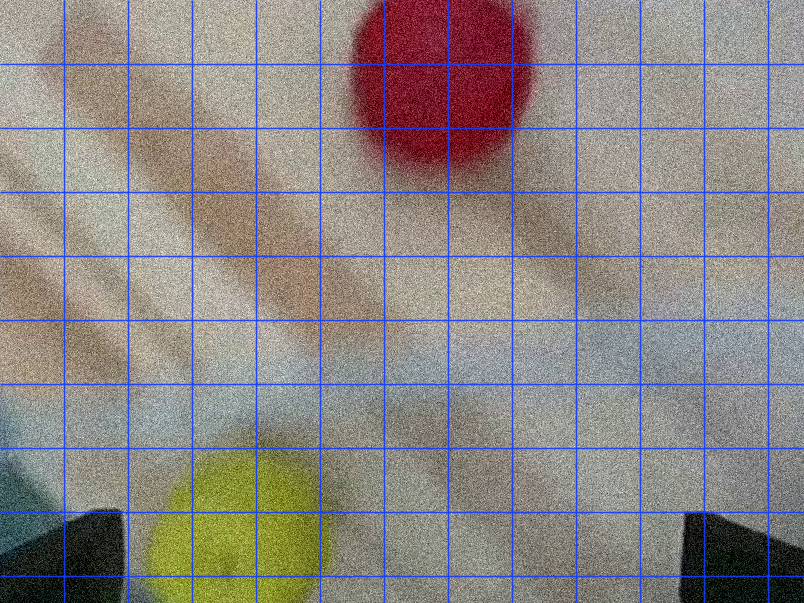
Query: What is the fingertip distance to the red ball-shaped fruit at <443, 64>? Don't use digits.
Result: Eighteen centimetres
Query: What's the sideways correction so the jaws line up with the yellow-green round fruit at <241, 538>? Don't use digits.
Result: Four centimetres left
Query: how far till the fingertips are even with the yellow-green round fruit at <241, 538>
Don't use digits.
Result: Fifteen centimetres
